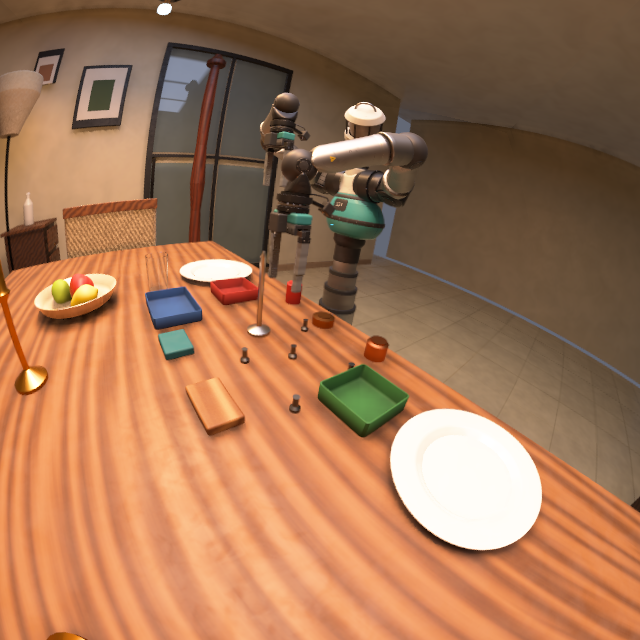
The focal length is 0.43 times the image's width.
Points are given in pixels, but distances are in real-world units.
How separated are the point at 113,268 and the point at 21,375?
698 millimetres

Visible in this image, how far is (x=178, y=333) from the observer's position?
0.516 meters

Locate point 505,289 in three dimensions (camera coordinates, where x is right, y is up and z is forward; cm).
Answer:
(315.1, 51.8, 394.9)

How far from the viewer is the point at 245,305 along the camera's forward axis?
0.723m

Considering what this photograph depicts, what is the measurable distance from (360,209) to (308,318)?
456mm

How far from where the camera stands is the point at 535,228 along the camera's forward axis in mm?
3312

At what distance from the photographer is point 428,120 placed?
164.51 inches

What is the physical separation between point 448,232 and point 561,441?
415.6 centimetres

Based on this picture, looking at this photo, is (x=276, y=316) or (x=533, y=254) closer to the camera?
(x=276, y=316)

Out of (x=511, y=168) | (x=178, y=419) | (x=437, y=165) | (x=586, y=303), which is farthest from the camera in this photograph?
(x=437, y=165)

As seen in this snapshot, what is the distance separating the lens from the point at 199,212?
219.4cm

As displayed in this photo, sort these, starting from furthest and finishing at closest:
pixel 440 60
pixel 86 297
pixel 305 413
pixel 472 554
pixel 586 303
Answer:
pixel 586 303 > pixel 440 60 > pixel 86 297 > pixel 305 413 > pixel 472 554

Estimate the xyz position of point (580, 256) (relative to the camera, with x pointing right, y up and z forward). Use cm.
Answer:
(397.9, 97.0, 280.9)

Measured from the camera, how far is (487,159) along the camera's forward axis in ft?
11.821

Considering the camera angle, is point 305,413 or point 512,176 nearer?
point 305,413

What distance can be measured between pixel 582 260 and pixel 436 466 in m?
4.697

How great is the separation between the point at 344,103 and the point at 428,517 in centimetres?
427.0

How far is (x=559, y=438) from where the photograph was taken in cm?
133.5

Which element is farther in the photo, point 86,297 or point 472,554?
point 86,297

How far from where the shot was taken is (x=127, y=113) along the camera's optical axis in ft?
5.324

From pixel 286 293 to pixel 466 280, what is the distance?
467.6cm

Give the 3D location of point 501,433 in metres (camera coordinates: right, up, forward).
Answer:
(0.313, -0.196, 0.378)

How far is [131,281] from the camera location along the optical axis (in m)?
0.761
